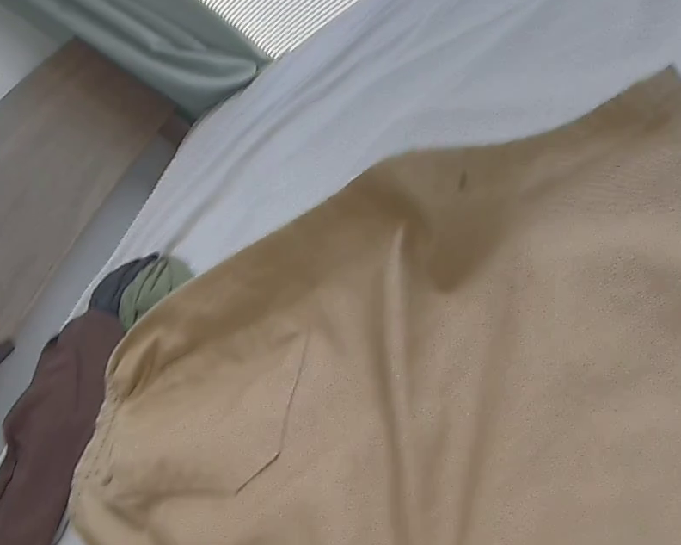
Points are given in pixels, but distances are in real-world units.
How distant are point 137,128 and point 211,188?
74.8 centimetres

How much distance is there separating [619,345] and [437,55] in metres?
0.396

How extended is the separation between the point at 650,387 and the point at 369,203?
0.527 ft

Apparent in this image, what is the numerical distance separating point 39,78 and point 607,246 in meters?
1.385

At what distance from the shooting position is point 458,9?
1.759 ft

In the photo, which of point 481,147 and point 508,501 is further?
point 481,147

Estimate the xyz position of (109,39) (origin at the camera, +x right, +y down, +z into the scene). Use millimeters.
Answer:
(-598, -687, 1124)

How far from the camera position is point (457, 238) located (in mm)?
227

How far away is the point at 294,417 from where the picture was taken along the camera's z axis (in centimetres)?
21.8

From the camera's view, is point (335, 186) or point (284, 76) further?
point (284, 76)

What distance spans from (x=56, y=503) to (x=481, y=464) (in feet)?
1.364

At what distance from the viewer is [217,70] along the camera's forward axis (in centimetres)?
122.4

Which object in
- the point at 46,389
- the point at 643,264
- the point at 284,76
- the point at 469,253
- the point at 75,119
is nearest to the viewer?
the point at 643,264

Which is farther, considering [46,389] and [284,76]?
[284,76]

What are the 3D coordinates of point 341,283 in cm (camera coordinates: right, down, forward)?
(0.1, 0.6, 26.1)

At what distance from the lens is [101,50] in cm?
114.8

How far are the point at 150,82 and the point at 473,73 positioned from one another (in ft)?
3.776

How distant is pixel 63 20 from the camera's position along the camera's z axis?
42.15 inches

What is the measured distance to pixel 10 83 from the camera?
3.389 ft

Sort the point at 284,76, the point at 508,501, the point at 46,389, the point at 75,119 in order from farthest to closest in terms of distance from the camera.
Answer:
1. the point at 75,119
2. the point at 284,76
3. the point at 46,389
4. the point at 508,501

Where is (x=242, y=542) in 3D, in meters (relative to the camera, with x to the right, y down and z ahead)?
(-0.040, 0.115, 0.164)

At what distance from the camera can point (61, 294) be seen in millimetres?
935

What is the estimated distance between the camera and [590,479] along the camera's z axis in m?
0.133
